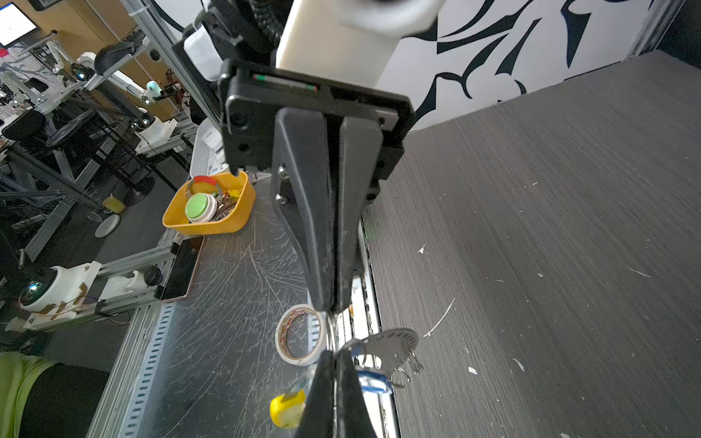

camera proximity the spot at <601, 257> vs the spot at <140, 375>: the spot at <601, 257>
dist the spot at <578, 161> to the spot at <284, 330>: 623 millimetres
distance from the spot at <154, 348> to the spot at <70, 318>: 294 millimetres
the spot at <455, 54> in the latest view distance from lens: 582 millimetres
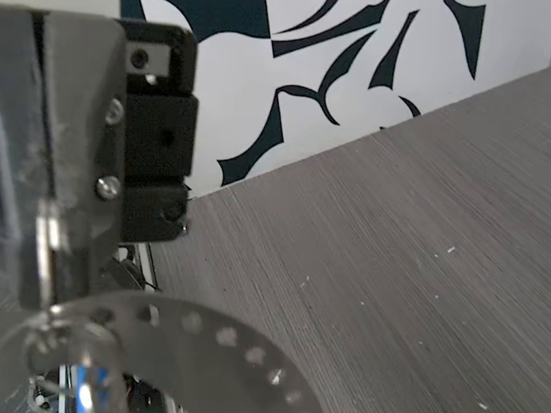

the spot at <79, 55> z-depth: 108 millimetres
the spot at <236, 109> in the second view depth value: 728 millimetres
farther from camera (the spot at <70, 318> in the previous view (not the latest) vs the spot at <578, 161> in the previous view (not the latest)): the spot at <70, 318> in the previous view (not the latest)
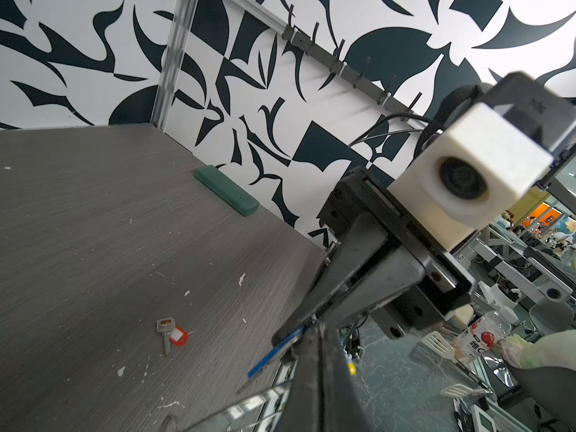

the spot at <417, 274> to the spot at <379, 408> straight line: 482 millimetres
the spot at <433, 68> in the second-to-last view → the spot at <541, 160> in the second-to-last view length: 238 millimetres
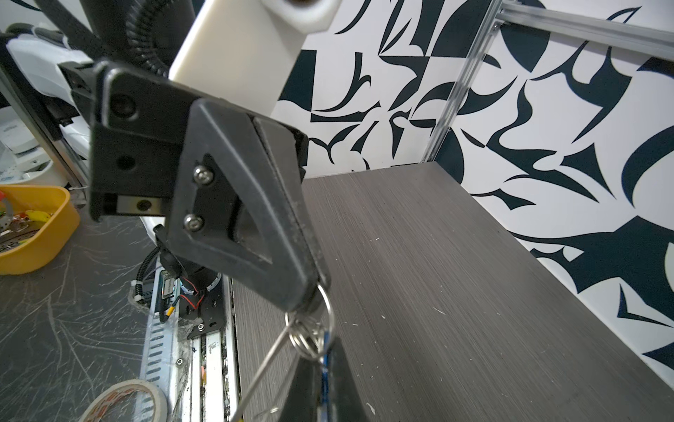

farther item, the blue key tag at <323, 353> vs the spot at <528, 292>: the spot at <528, 292>
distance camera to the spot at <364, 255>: 530 millimetres
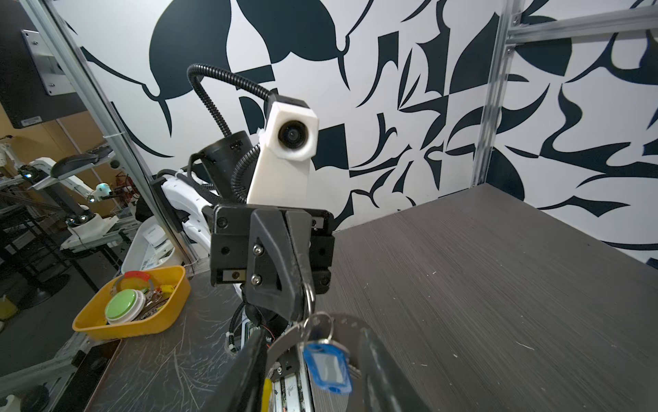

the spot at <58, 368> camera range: 513 millimetres
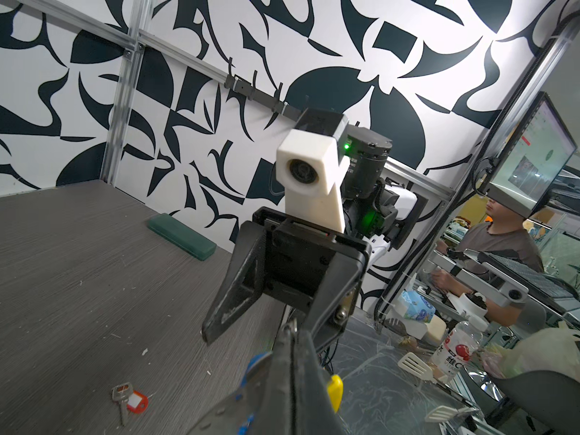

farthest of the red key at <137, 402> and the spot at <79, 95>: the spot at <79, 95>
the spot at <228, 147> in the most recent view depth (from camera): 764 millimetres
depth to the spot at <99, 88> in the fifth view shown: 504 millimetres
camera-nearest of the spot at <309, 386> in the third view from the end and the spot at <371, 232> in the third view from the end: the spot at <309, 386> in the third view from the end
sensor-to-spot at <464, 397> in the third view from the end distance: 370 millimetres
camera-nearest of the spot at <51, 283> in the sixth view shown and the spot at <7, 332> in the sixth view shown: the spot at <7, 332> in the sixth view shown
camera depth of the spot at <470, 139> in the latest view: 649 millimetres
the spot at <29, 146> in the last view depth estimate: 600 millimetres
